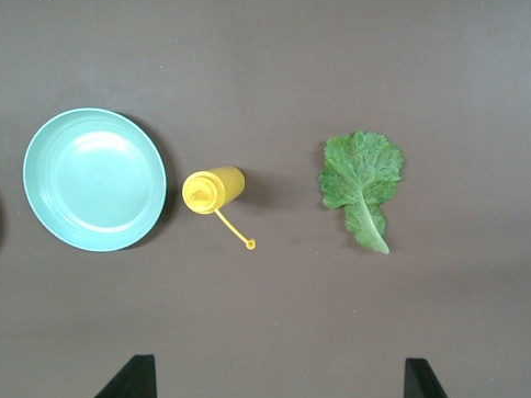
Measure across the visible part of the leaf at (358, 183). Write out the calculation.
Physical size ≈ 14.1 cm
Edges: (351, 233), (367, 132)
Apparent size = √((367 − 351)² + (233 − 132)²) = 102 px
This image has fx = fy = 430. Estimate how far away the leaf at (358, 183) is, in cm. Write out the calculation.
Depth = focal length × physical size ÷ apparent size = 430 × 14.1 ÷ 102 = 59.4 cm
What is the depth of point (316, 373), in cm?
65.7
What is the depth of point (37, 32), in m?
0.573
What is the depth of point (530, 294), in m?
0.629
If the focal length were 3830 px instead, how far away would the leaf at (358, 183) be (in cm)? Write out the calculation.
Depth = focal length × physical size ÷ apparent size = 3830 × 14.1 ÷ 102 = 529.4 cm
